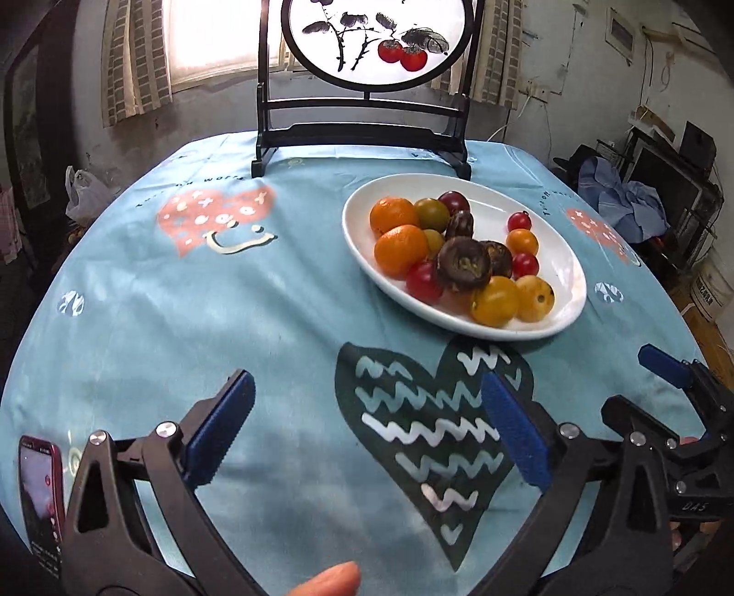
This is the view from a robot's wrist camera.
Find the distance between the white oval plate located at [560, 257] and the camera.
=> 26.4 centimetres
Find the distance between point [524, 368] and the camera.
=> 18.3 centimetres
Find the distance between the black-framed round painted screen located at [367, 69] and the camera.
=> 34.9 centimetres
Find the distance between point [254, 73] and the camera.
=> 74.3 centimetres
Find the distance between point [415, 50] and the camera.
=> 31.7 centimetres
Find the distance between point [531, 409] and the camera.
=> 7.7 centimetres
